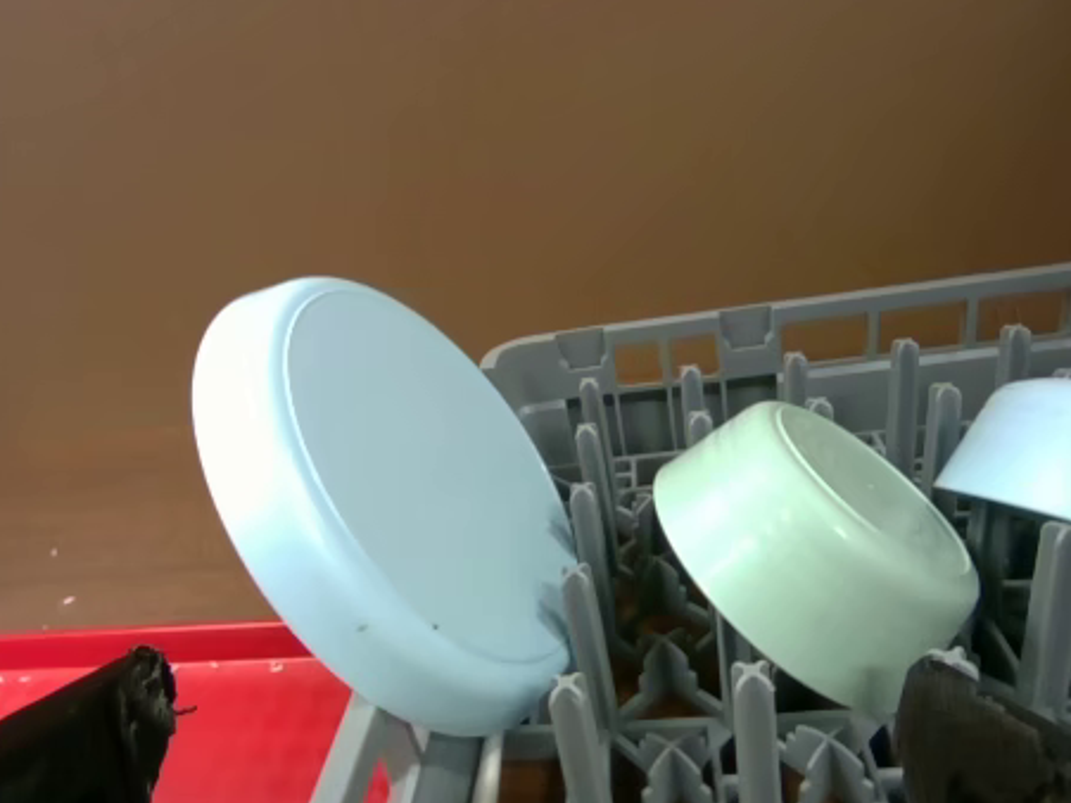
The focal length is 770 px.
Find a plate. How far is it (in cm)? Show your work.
Position in the image: (376, 497)
Edges: (235, 299), (539, 704)
Apparent size = √((539 − 235)² + (704 − 299)²) = 506 px
Actual size ≈ 16.3 cm
Depth = focal length × actual size / apparent size = 770 × 16.3 / 506 = 24.8 cm
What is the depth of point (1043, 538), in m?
0.249
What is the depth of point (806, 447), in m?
0.261
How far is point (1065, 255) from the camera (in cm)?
54.1
